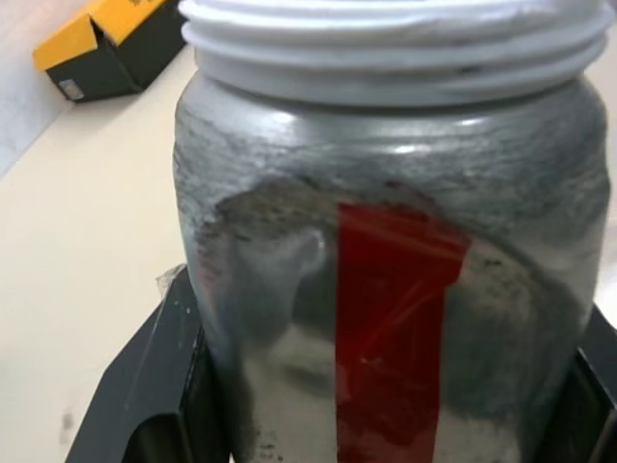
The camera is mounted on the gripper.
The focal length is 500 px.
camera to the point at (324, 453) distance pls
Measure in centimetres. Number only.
6.3

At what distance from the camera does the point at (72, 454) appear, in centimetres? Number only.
5.6

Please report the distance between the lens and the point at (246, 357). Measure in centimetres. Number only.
6.0

